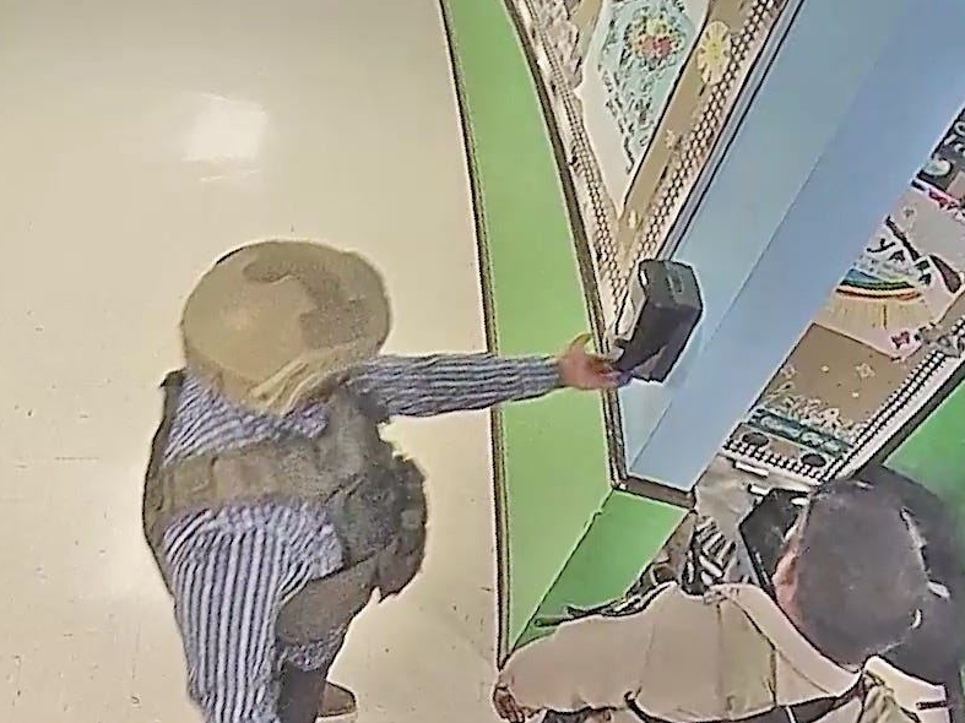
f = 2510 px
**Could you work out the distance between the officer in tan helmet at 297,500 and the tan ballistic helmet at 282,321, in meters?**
Approximately 0.28m.

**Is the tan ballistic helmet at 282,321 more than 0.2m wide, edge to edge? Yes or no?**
Yes.

